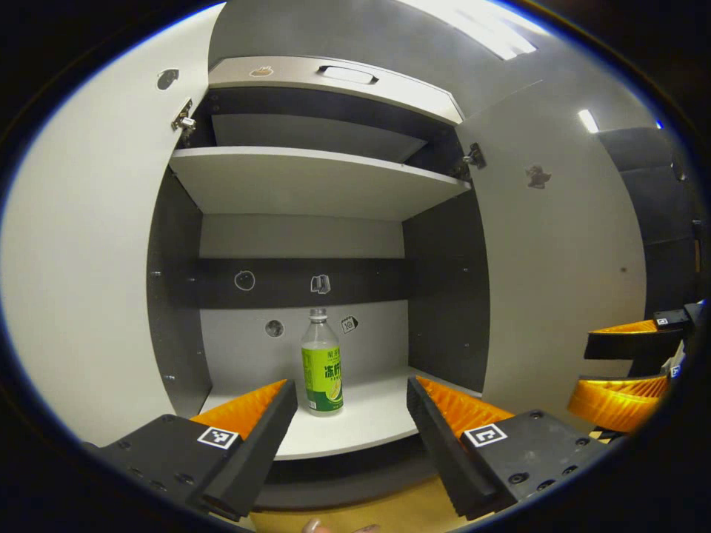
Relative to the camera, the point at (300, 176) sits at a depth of 347 mm.
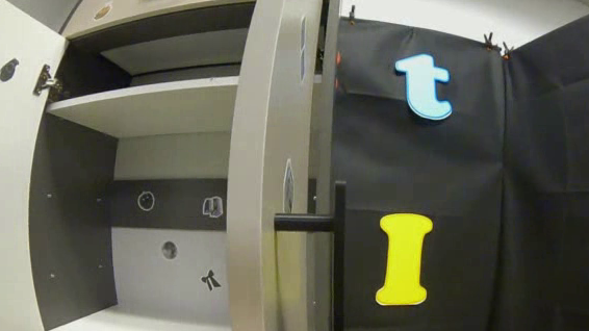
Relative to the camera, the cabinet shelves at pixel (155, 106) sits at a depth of 507 mm.
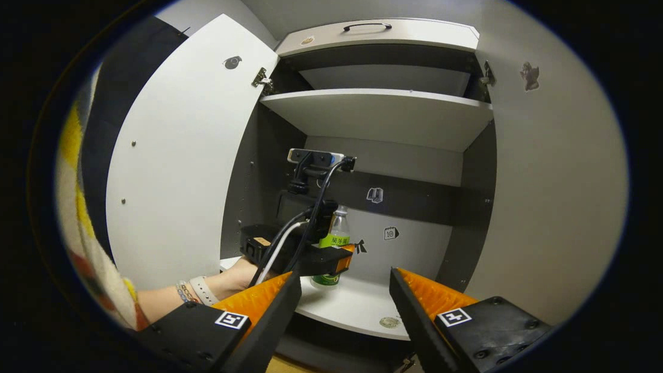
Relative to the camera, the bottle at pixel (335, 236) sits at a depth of 379 mm.
